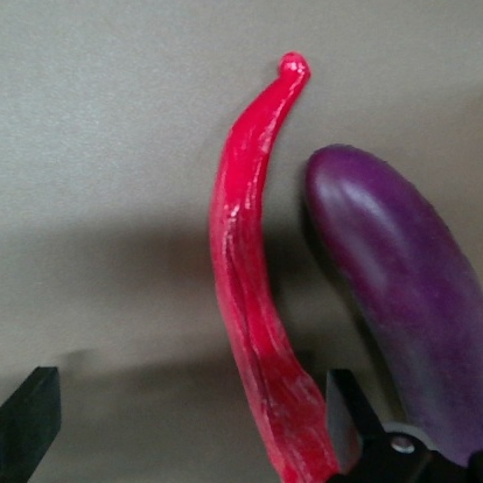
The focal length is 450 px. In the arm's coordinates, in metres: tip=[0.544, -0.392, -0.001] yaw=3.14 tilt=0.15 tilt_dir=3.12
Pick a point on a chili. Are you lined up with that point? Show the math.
Chili: at (247, 273)
Spot straight below the gripper: (193, 373)
Error right in the picture: about 0.019 m
Error up in the picture: about 0.041 m
Picture right, in the arm's axes = (cos(yaw), sin(yaw)) = (cos(3.14), sin(3.14)) = (-1.000, 0.002)
Picture up, in the arm's axes = (-sin(yaw), cos(yaw)) = (-0.002, -1.000)
Move = error right * picture right + error up * picture up = 0.019 * (-1.000, 0.002) + 0.041 * (-0.002, -1.000) = (-0.019, -0.041) m
Target = tip + move = (0.544, -0.392) + (-0.019, -0.041) = (0.525, -0.433) m
Distance to move = sqrt((-0.019)^2 + (-0.041)^2) = 0.045 m
Lined up (within 0.02 m)? 0.045 >= 0.02, so no
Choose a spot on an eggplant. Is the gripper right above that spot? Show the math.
Eggplant: at (405, 273)
Spot straight below the gripper: (193, 373)
Error right in the picture: about 0.069 m
Error up in the picture: about 0.040 m
Picture right, in the arm's axes = (cos(yaw), sin(yaw)) = (cos(3.14), sin(3.14)) = (-1.000, 0.002)
Picture up, in the arm's axes = (-sin(yaw), cos(yaw)) = (-0.002, -1.000)
Move = error right * picture right + error up * picture up = 0.069 * (-1.000, 0.002) + 0.040 * (-0.002, -1.000) = (-0.069, -0.040) m
Target = tip + move = (0.544, -0.392) + (-0.069, -0.040) = (0.475, -0.432) m
Distance to move = sqrt((-0.069)^2 + (-0.040)^2) = 0.080 m
Lined up (within 0.02 m)? 0.080 >= 0.02, so no
